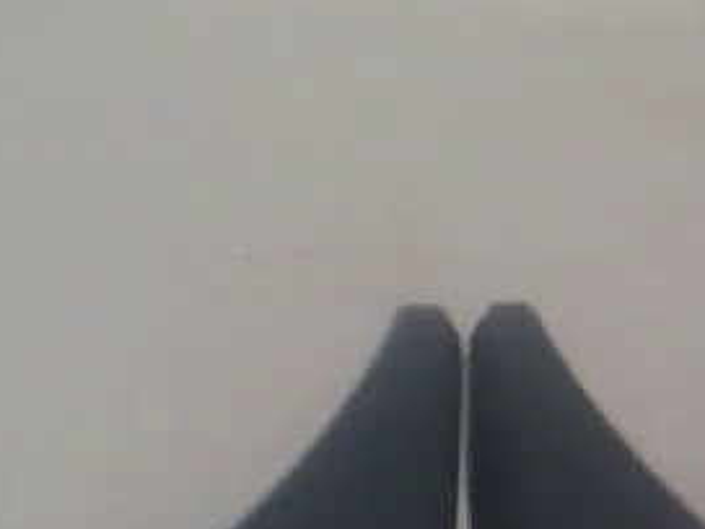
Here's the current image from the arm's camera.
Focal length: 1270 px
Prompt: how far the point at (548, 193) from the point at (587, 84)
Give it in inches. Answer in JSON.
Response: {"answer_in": 2.3}

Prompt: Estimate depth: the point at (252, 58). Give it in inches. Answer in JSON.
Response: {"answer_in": 16.5}

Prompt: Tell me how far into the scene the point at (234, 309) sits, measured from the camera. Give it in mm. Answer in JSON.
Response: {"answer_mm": 336}

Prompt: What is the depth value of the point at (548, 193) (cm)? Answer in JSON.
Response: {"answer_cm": 37.4}

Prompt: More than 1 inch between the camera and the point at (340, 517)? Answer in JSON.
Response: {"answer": true}

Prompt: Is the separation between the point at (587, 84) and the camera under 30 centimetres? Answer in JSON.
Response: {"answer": false}

